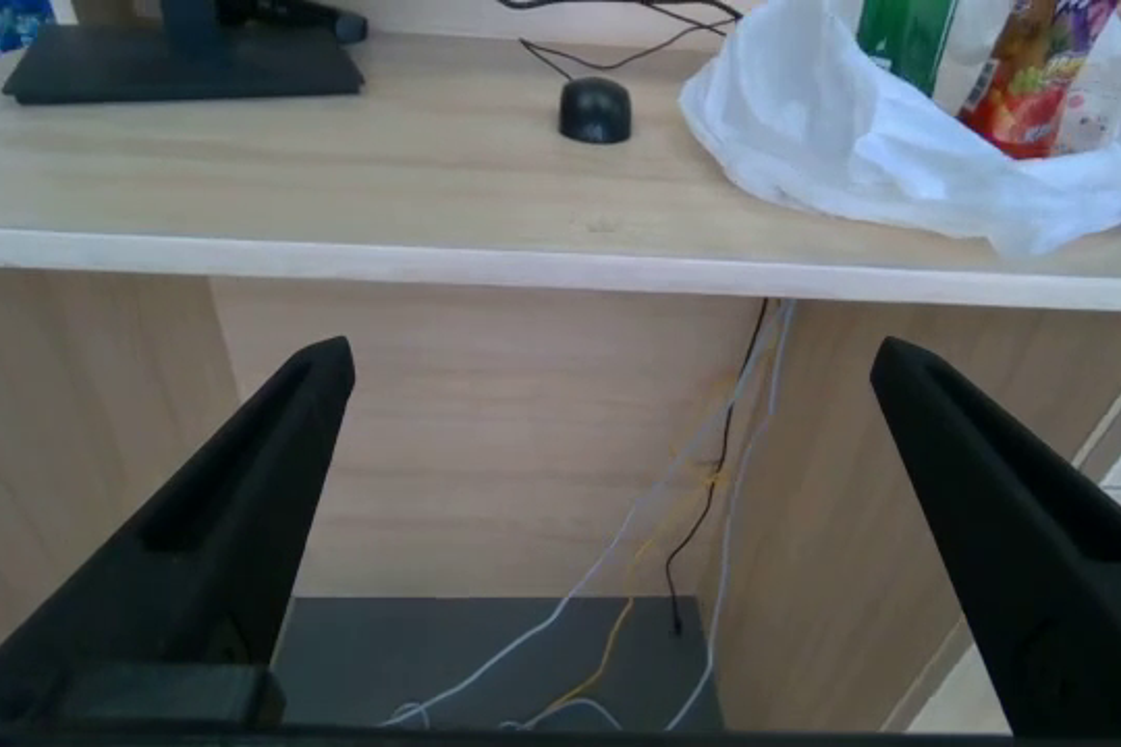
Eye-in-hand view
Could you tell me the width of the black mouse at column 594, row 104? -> 5 cm.
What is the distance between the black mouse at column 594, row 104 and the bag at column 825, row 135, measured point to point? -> 17 cm.
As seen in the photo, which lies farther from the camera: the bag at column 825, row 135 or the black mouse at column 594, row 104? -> The black mouse.
